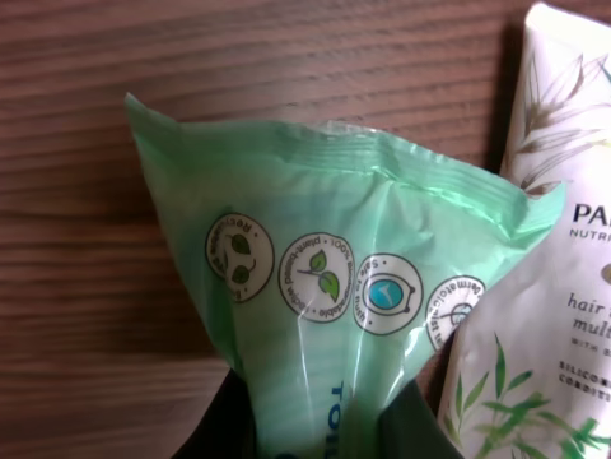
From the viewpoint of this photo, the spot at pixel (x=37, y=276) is 0.135 m away.
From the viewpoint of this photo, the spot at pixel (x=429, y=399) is 0.166 m away.
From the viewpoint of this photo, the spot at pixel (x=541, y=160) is 0.132 m away.
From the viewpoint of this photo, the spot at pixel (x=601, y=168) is 0.129 m away.
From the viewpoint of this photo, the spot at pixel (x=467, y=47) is 0.149 m away.
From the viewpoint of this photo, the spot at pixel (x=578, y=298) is 0.129 m away.
